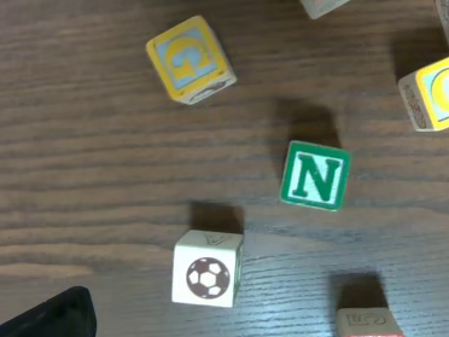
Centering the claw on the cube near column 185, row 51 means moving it four centimetres to the left and four centimetres up.
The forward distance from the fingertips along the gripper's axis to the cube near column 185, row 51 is twelve centimetres.
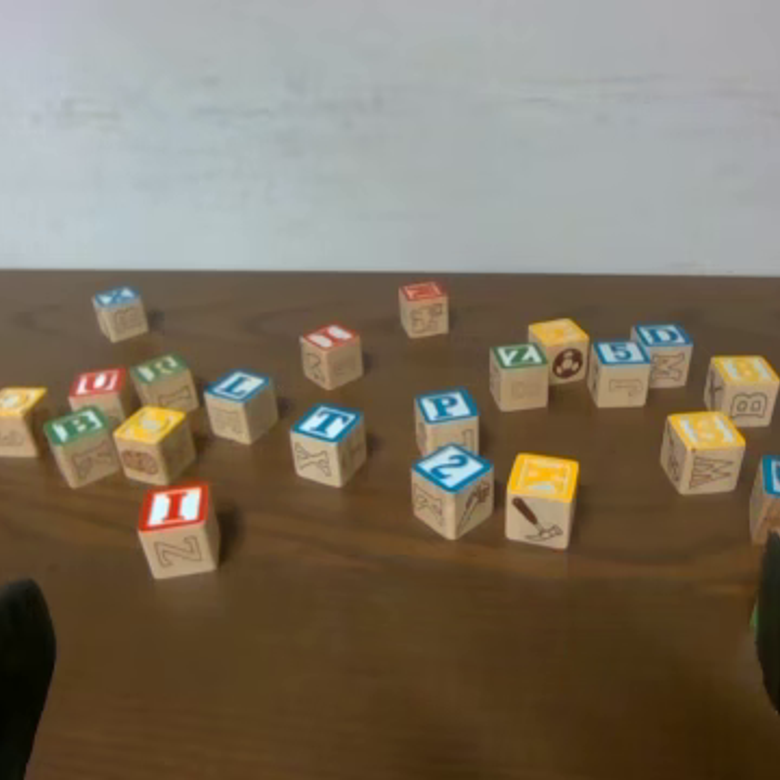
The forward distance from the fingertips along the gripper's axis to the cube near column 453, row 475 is twenty-one centimetres.
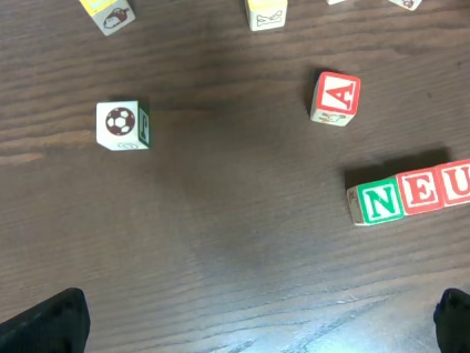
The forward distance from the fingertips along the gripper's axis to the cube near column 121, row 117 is eighteen centimetres.
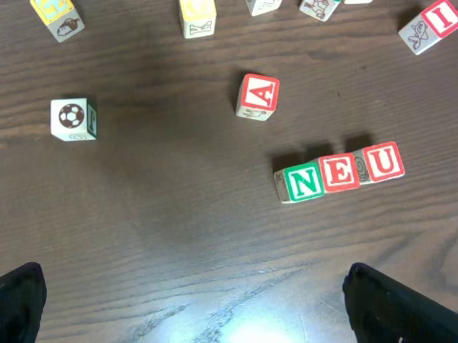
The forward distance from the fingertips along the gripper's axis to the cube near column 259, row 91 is nineteen centimetres.
